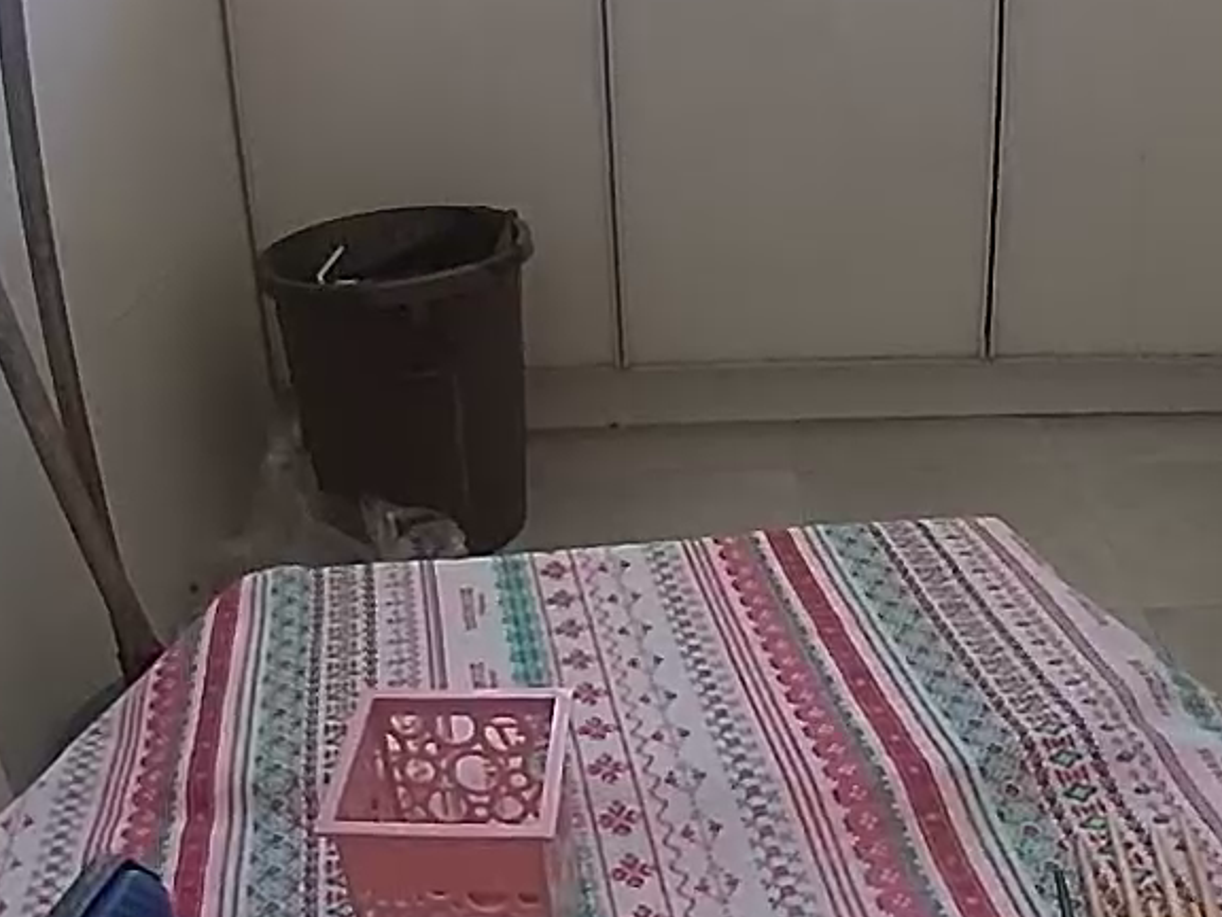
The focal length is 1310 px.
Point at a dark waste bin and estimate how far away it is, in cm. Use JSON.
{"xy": [402, 310], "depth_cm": 108.5}
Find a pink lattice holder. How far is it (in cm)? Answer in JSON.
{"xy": [484, 915], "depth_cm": 41.0}
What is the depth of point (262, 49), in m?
1.240
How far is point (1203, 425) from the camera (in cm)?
145.4
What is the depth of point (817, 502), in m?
1.322
